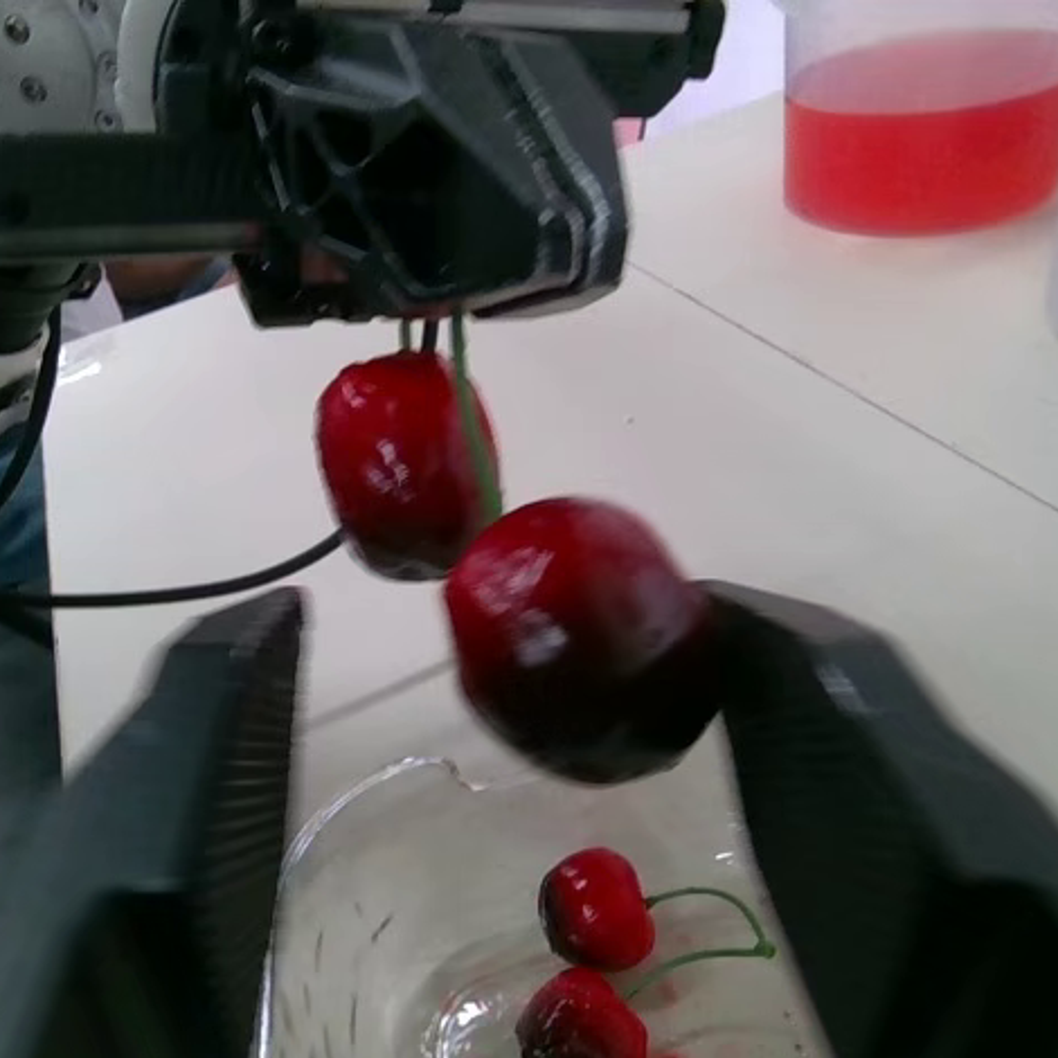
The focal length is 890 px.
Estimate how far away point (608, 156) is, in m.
0.066
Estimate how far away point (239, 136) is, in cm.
12.1
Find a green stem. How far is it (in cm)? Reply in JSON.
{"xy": [482, 462], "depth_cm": 10.1}
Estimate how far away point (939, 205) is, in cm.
50.2
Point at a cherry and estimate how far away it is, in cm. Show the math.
Pixel: (584, 635)
Endpoints: (558, 500), (611, 781)
Size in the image = sqrt((611 - 558)**2 + (781 - 500)**2) = 286 px
Real size ~ 3.0 cm
Depth = focal length * real size / size in the image = 890 * 3.0 / 286 = 9.3 cm
